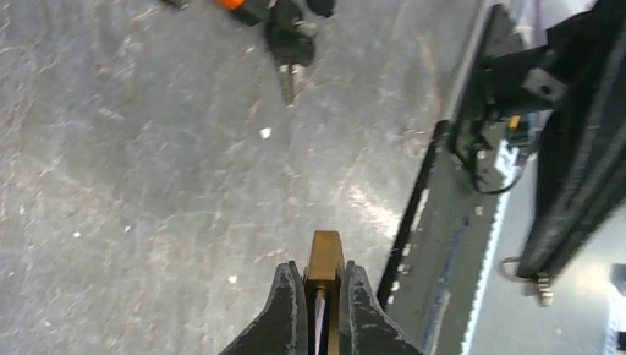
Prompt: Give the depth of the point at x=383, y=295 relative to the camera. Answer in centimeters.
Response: 42.1 cm

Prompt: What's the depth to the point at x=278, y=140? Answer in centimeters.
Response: 36.2 cm

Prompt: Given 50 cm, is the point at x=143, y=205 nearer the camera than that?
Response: yes

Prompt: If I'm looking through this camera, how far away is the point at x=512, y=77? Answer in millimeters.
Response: 510 mm

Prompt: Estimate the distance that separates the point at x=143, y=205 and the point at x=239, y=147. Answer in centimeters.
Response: 7.3 cm

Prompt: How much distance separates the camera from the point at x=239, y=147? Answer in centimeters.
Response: 34.0 cm

